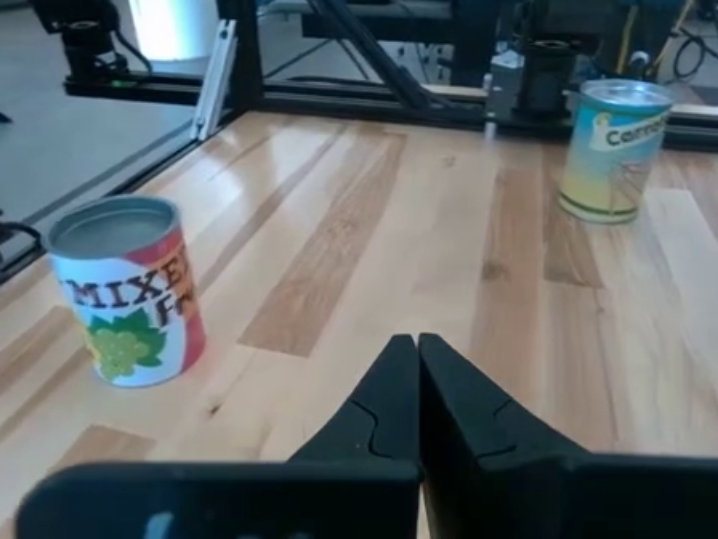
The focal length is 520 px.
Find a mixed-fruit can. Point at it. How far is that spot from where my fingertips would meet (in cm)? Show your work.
Where the fingertips would meet: at (408, 357), depth ≈ 10.9 cm
Mixed-fruit can: at (129, 287), depth ≈ 24.4 cm
Forward = object depth - fingertip depth = 24.4 - 10.9 = 13.5 cm
Right of the fingertips ≈ -12.0 cm
Down from the fingertips ≈ -1.0 cm
Distance = √(forward² + right² + down²) = √(13.5² + (-12.0)² + (-1.0)²) = 18.1 cm
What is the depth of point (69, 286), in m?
0.243
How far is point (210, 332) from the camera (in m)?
0.317
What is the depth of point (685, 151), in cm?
55.5
